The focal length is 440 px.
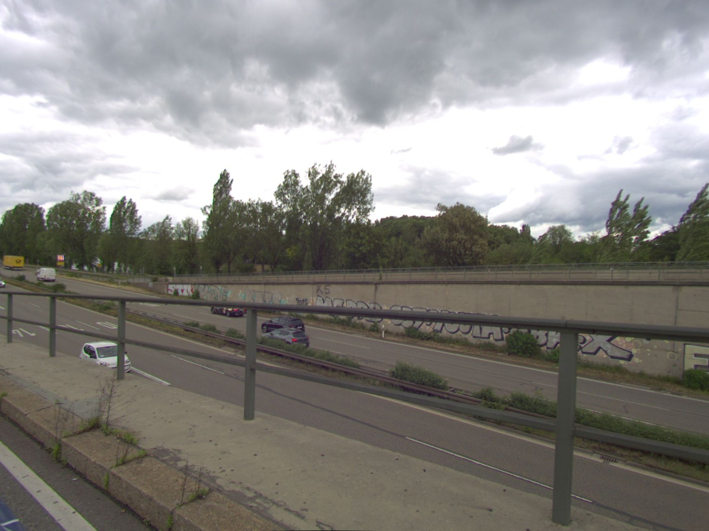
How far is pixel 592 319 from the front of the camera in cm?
3045

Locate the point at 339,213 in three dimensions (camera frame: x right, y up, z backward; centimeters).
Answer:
(-226, 739, -6399)

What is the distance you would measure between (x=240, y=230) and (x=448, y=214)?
30.1 m

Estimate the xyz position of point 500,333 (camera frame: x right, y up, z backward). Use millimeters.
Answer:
(10952, -4981, -34140)

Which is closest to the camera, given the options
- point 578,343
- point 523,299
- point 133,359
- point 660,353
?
point 133,359

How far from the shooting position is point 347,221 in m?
66.9

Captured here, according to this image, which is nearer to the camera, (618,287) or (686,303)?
(686,303)

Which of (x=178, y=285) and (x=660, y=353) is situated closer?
(x=660, y=353)

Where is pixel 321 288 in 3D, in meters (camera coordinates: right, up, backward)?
(-3.45, -2.27, -45.43)

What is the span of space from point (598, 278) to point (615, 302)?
22.5 ft

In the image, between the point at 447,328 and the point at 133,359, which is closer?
the point at 133,359

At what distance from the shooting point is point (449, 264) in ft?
153

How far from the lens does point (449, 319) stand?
36.6 m

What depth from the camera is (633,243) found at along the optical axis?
38.5m

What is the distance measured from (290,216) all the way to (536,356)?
39562 mm

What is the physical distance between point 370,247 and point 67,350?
3384 cm

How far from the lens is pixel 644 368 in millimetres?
28663

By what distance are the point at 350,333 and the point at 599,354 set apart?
63.1ft

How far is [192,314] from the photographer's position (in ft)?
160

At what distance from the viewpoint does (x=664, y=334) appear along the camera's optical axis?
28.1 metres

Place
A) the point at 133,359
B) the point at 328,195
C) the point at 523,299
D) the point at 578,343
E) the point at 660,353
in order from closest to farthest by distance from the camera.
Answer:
the point at 133,359 < the point at 660,353 < the point at 578,343 < the point at 523,299 < the point at 328,195

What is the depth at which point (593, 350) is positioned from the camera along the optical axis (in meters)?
30.4

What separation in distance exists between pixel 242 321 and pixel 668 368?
35209mm
